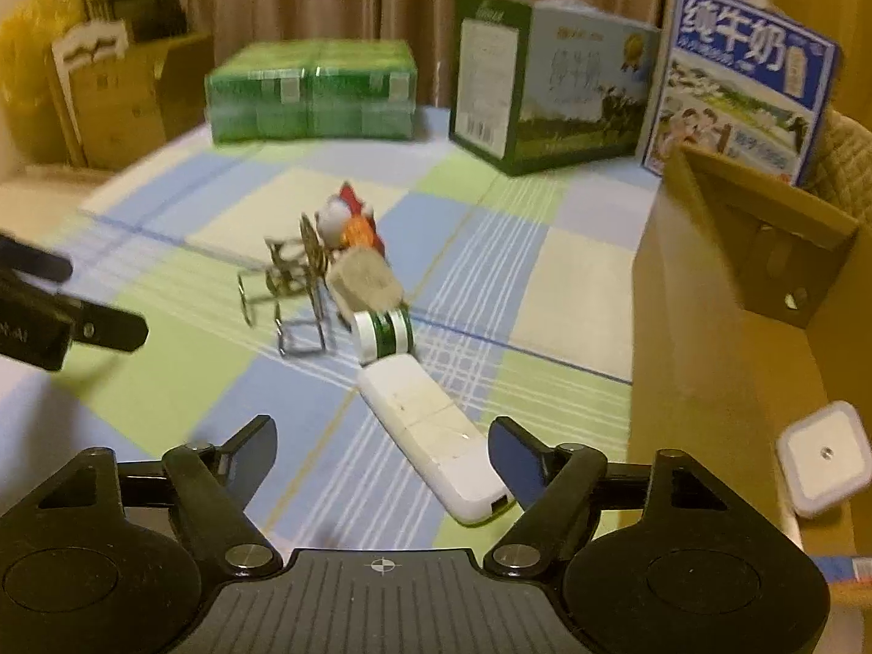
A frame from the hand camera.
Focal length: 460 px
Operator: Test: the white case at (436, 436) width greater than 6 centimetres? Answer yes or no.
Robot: no
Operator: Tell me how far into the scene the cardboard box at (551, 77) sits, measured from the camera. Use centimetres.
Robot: 42.3
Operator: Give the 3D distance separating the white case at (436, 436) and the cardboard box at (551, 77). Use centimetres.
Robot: 40.4
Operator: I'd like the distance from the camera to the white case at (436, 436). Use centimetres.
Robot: 22.6
